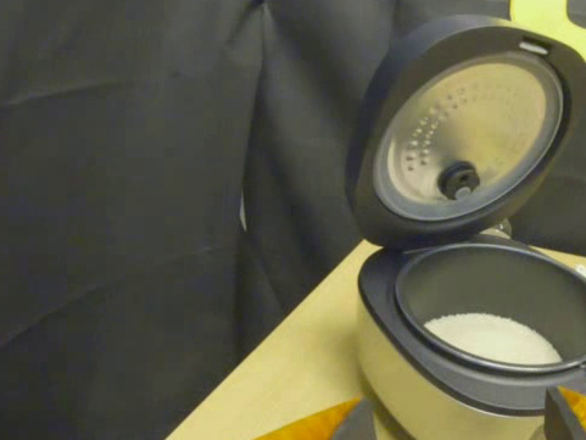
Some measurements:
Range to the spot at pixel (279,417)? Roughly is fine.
Roughly 37 centimetres
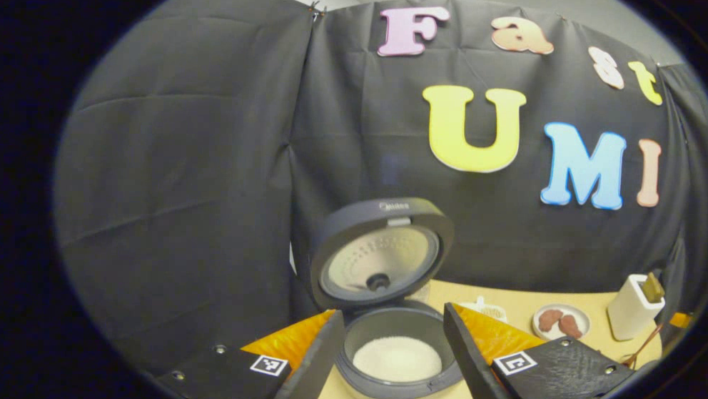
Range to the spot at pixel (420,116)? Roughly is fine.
Roughly 71 centimetres
